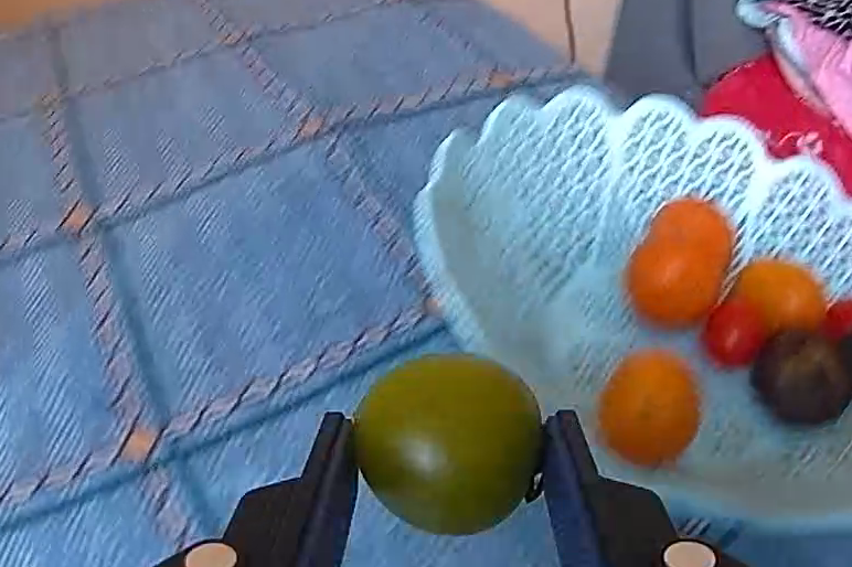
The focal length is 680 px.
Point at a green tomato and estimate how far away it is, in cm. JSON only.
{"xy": [449, 442], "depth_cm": 10.8}
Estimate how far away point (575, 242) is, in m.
0.289
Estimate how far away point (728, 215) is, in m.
0.302
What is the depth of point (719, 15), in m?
1.332
